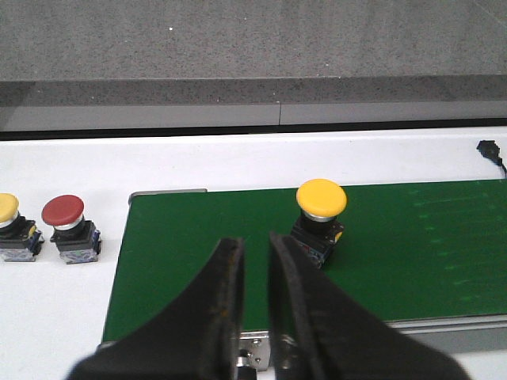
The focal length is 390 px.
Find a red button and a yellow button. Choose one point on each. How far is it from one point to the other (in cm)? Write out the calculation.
Red button: at (62, 210), depth ≈ 37.9 cm
Yellow button: at (321, 197), depth ≈ 31.5 cm
Offset across the image ≈ 24.1 cm
Depth offset = 37.9 - 31.5 = 6.4 cm
Straight-line distance = sqrt(offset across the image^2 + depth offset^2) = sqrt(24.1^2 + 6.4^2) = 24.9 cm
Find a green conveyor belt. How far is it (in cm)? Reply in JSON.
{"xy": [421, 251], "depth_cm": 35.3}
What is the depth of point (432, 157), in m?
0.549
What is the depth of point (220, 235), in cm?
36.5
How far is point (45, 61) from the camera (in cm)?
54.1
